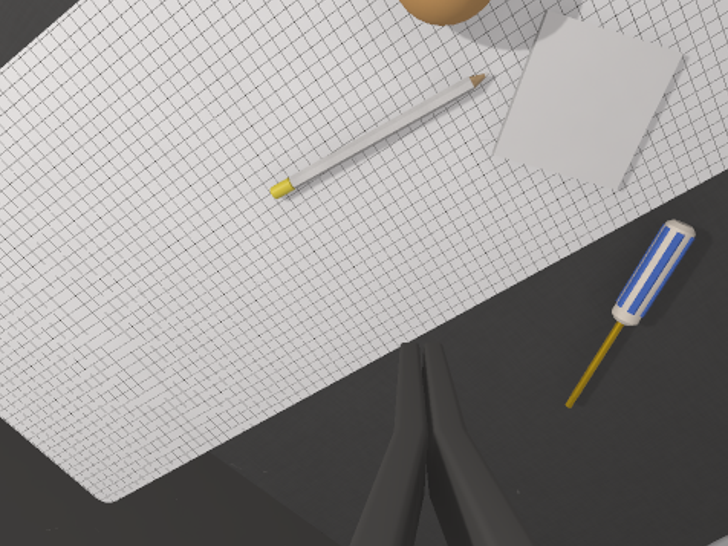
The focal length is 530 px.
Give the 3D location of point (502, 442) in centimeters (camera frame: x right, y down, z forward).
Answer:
(11.2, 13.7, 43.0)

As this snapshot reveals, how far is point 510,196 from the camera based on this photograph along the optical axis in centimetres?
34.3

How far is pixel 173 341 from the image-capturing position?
391 mm

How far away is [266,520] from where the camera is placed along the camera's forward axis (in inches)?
30.01

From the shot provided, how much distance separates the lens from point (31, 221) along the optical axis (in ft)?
1.157

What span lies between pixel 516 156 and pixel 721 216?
147 mm

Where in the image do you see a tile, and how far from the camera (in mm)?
[585, 100], 312 mm

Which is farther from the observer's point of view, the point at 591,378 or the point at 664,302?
the point at 591,378

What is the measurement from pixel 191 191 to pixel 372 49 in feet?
0.472

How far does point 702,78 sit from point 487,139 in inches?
5.06

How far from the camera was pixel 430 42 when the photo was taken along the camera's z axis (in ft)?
1.000

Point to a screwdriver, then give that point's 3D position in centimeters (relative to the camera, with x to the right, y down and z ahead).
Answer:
[643,286], at (18.5, 0.9, 35.0)

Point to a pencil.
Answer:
(378, 135)

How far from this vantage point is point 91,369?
402 mm

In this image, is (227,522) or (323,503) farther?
(227,522)

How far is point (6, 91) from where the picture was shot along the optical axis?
12.52 inches

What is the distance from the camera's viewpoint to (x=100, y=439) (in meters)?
0.431

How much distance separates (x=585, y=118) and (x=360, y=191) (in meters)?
0.143

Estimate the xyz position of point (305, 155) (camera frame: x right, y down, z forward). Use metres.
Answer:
(-0.037, -0.074, 0.333)

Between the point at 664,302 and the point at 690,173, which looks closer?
the point at 690,173
